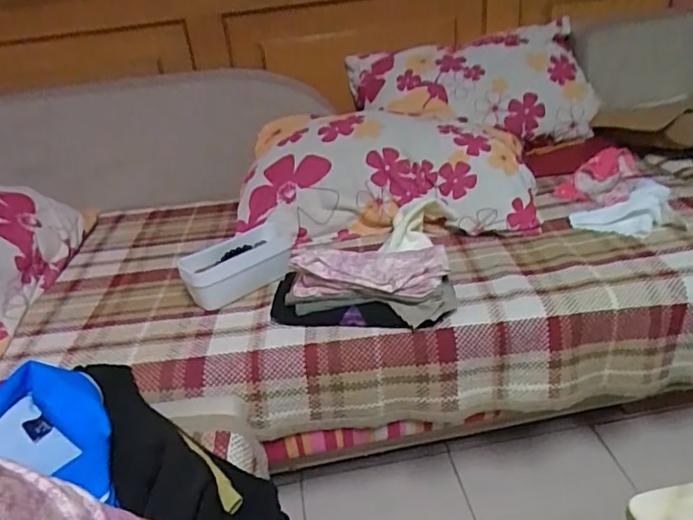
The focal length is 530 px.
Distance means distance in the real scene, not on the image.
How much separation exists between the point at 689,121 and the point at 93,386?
1.346 m

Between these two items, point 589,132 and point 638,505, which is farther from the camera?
point 589,132

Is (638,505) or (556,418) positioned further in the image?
(556,418)

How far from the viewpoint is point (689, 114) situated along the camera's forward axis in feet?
4.031

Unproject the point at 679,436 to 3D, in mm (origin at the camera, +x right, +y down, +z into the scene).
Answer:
(688, 364, 1099)

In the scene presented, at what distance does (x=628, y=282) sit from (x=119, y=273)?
100.3 cm

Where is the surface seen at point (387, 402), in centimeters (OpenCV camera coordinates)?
(6.5, 22.8, 84.8)

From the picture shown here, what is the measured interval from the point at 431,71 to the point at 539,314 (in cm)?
87.4

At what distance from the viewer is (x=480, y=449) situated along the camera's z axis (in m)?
1.087

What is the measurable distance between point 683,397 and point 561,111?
2.424 feet

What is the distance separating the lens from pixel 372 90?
1553 mm

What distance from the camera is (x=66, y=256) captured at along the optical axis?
118.5cm

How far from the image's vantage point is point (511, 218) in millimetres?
1079

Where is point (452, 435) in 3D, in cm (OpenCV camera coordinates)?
(20.9, 34.5, 104.6)

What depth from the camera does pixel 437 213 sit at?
43.61 inches

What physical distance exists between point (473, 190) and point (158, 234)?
0.760 metres

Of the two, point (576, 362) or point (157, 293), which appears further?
point (157, 293)

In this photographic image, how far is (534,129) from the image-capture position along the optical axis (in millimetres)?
1395

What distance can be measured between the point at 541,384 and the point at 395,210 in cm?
49.0

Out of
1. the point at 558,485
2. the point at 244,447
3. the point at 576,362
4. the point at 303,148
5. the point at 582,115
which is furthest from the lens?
the point at 582,115

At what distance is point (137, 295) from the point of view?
105.6cm

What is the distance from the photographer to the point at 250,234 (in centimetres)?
107.2

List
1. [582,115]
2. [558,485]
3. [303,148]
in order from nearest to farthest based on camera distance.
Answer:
[558,485] → [303,148] → [582,115]
